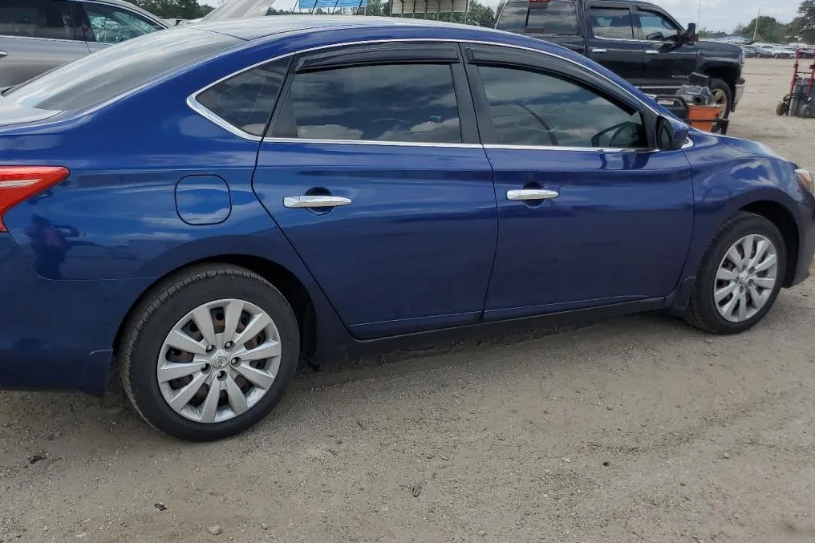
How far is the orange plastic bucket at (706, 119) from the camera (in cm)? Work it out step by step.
Edge pixels: (687, 114), (720, 114)
True size ≈ 35.4 cm
Size in the image = 720 − 687 = 33 px
Focal length ≈ 850 px
Distance from the camera = focal length × true size / size in the image = 850 × 35.4 / 33 = 911.8 cm
